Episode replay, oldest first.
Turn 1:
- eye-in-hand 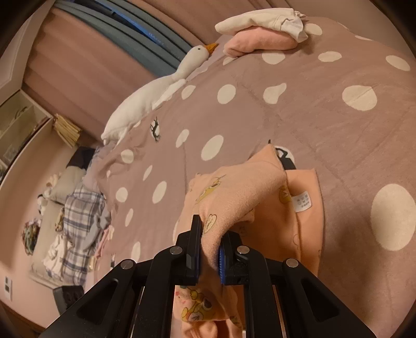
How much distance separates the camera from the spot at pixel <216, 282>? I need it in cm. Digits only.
8.7
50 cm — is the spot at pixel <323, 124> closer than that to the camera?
yes
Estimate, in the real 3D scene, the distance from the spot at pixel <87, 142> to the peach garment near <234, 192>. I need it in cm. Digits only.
196.3
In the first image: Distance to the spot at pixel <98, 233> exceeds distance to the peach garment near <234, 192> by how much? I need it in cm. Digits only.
49.2
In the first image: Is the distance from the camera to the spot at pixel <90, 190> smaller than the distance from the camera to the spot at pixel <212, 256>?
no
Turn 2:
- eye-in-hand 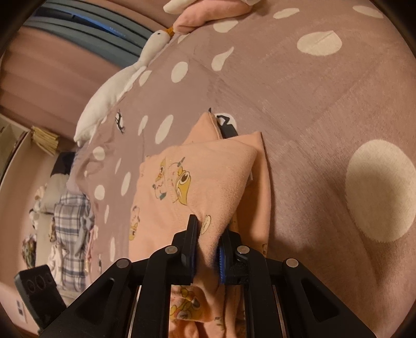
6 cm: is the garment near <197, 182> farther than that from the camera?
yes
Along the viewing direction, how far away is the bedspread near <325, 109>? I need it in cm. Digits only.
10.0
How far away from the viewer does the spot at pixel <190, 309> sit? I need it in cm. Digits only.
8.6
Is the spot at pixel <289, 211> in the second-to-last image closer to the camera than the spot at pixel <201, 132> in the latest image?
yes
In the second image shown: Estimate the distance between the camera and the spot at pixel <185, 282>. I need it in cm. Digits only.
6.7
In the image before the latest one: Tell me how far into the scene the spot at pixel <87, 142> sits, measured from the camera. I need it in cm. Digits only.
143.2
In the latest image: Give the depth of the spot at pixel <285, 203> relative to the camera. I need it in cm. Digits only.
10.7
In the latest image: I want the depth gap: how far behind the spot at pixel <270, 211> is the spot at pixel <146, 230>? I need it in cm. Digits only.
6.1
